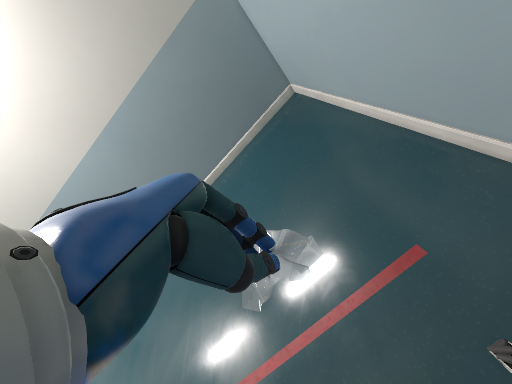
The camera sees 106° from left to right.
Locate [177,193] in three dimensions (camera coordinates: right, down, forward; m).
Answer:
(-0.039, 0.001, 0.097)

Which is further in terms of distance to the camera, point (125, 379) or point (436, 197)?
point (125, 379)

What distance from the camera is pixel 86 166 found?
68.31 inches

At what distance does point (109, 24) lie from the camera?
131.7cm

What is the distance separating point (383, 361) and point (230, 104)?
6.706ft

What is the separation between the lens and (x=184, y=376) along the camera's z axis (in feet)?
4.355

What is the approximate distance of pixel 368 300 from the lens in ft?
2.895

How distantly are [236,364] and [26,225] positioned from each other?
7.430 feet

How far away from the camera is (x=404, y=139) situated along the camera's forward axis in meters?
1.106

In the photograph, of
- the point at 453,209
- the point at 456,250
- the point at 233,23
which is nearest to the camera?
the point at 456,250

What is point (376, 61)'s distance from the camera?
93.2 centimetres

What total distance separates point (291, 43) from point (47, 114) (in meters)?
1.880

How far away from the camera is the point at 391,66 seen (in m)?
0.889

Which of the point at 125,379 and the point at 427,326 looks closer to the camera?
the point at 427,326

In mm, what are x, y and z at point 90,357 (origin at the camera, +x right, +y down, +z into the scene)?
(-39, 39, 46)

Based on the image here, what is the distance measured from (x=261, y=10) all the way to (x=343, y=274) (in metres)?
1.773

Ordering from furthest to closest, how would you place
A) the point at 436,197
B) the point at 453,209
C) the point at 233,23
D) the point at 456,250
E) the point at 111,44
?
the point at 233,23 > the point at 111,44 > the point at 436,197 > the point at 453,209 > the point at 456,250

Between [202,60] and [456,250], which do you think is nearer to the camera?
[456,250]

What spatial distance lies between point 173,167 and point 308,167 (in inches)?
54.65

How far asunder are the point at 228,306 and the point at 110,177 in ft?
5.280

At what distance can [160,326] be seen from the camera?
1.726m

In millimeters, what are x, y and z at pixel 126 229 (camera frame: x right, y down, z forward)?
(-41, 12, 61)

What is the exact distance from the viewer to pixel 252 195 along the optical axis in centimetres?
173.5
